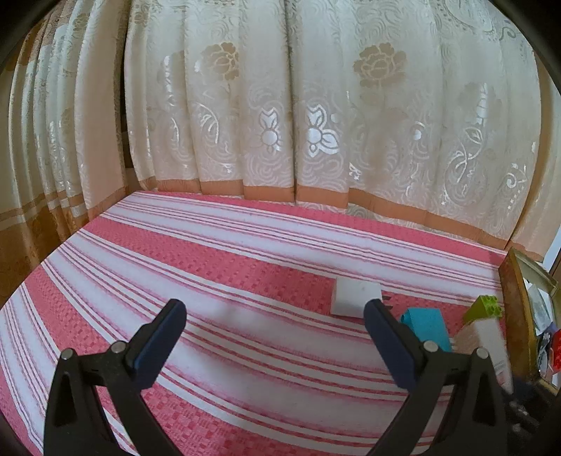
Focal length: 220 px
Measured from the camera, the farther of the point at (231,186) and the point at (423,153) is the point at (231,186).
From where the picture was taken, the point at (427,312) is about 148 millimetres away.
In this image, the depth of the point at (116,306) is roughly 176 millimetres.
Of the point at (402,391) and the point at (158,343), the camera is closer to the point at (158,343).
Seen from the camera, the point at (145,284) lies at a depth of 207 millimetres.
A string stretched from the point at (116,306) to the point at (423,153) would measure 455 millimetres.
